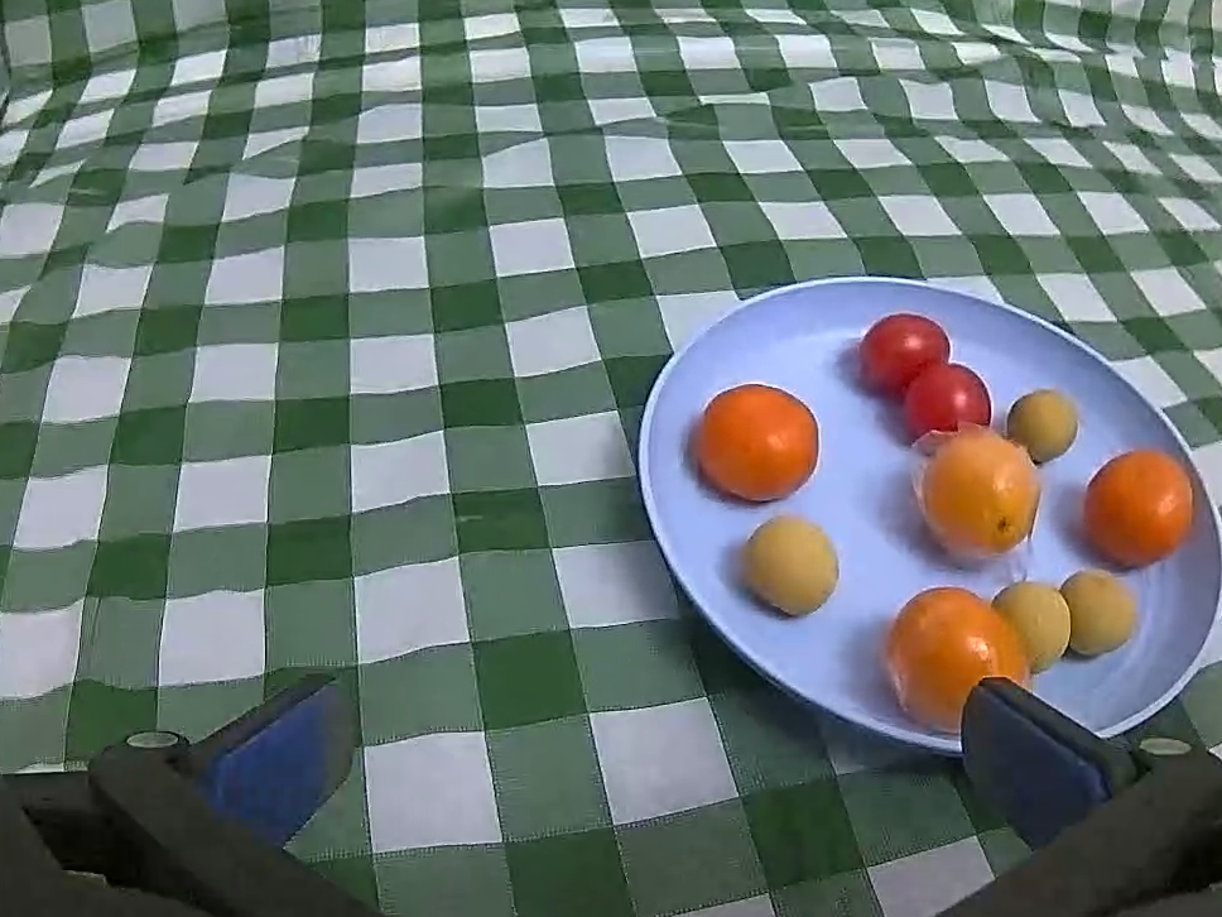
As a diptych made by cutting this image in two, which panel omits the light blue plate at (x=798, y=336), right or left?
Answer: left
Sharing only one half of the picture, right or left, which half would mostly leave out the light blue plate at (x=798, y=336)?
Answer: left
